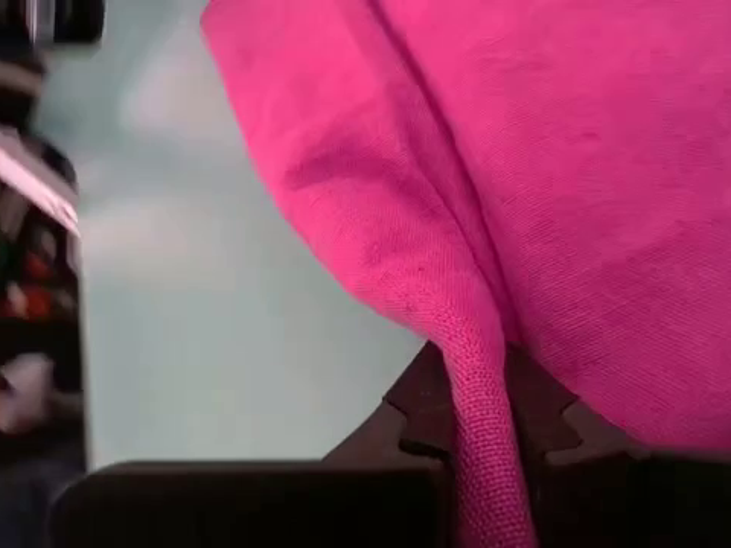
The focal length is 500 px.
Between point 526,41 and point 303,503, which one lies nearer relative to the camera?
point 303,503

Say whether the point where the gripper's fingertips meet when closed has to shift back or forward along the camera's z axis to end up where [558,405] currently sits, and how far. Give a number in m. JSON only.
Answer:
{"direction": "back", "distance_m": 0.037}

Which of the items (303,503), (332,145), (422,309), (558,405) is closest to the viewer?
(303,503)

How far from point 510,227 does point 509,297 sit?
1.7 centimetres

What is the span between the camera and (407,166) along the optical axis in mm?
129

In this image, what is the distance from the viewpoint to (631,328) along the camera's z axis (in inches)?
3.86

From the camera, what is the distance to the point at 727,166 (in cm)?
9.5

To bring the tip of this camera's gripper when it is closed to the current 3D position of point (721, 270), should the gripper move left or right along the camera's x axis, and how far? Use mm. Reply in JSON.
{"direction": "right", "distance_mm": 50}

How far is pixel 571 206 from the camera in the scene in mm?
111

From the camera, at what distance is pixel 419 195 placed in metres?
0.125

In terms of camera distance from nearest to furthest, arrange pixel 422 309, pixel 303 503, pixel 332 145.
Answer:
pixel 303 503 < pixel 422 309 < pixel 332 145

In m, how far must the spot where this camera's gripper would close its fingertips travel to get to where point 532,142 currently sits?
0.058

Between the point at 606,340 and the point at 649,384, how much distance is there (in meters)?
0.012

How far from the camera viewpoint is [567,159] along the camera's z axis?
4.52 inches

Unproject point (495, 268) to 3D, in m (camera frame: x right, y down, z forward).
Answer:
(0.033, -0.001, 0.120)

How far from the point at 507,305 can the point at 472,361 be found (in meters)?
0.035

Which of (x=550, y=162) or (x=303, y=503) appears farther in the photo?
(x=550, y=162)

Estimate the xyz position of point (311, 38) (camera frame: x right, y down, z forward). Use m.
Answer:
(-0.017, -0.075, 0.160)

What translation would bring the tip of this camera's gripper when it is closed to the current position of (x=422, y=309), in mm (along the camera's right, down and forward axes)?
(-9, -12, -7)

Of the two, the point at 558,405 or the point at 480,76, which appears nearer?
the point at 558,405

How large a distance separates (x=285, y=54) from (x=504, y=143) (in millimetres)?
83

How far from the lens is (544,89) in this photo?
0.122m

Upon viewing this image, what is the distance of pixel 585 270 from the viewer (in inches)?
4.16

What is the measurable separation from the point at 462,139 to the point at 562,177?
0.031m

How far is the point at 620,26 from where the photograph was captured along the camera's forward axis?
0.372 feet

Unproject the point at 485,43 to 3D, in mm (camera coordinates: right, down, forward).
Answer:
(33, -64, 133)
